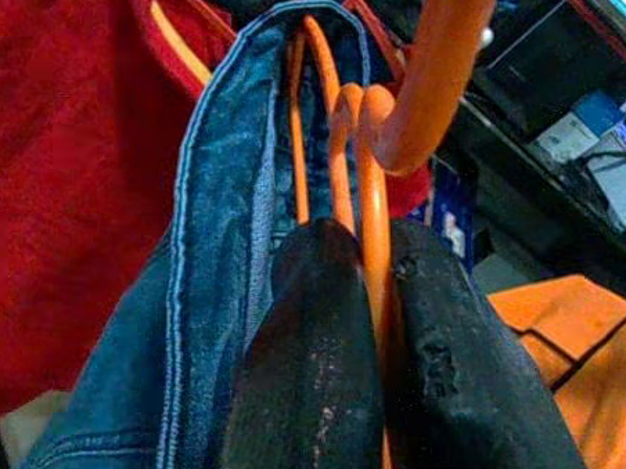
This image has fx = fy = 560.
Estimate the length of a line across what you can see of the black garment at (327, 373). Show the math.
Real span ~ 1.6 cm
Endpoints: (242, 369), (378, 376)
Span in the image = sqrt((378 - 242)**2 + (376 - 369)**2) = 136 px
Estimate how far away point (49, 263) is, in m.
0.448
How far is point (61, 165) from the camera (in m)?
0.410
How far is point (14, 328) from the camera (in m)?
0.470
